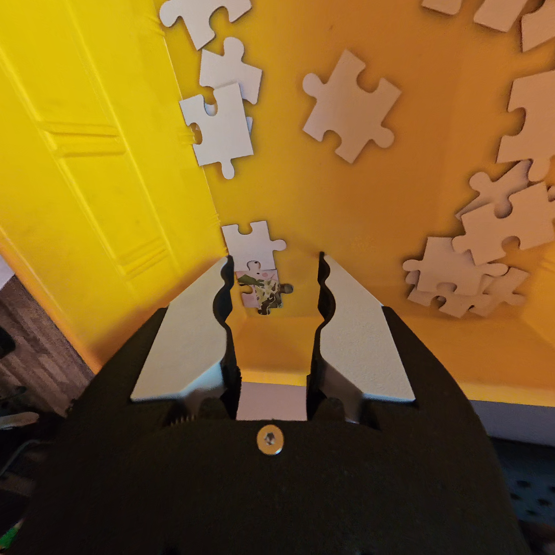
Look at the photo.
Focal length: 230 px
How far into the scene is point x=371, y=399, counting from the camera? I need it in millimeters. Approximately 62 mm.
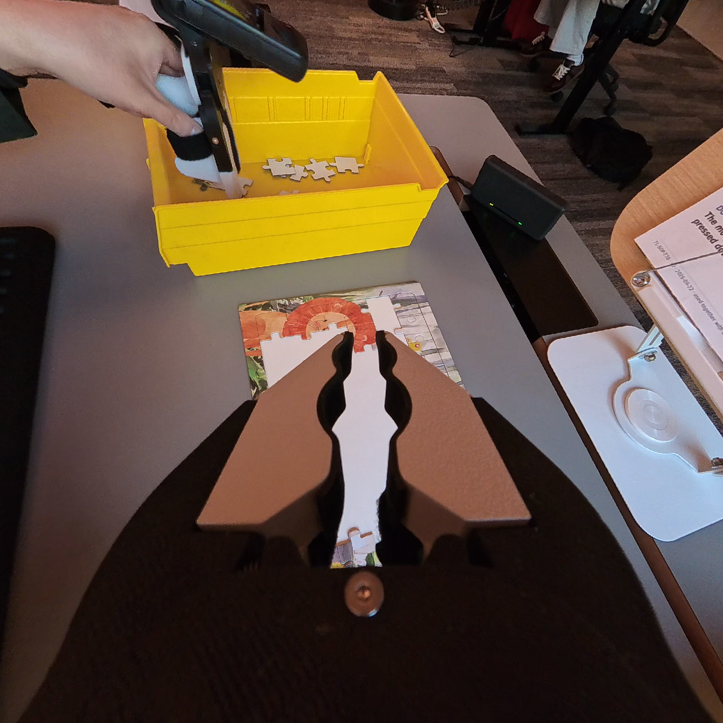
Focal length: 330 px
How far into the scene is the part-built puzzle board at x=274, y=353, counting from the camera? I need it in millimeters. Approximately 341 mm.
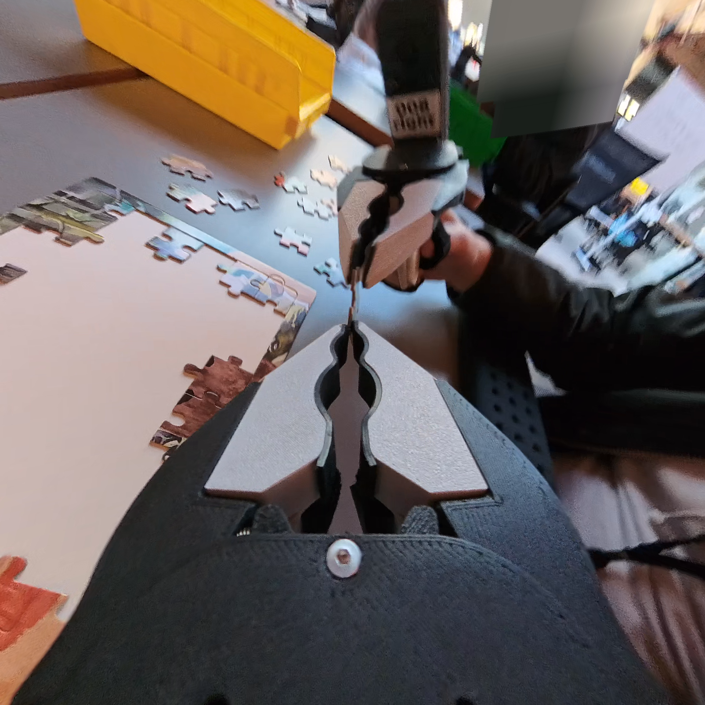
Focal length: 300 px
How far into the scene is the yellow bin at x=213, y=57, counting from the camera? I need it in millimeters. Approximately 362 mm.
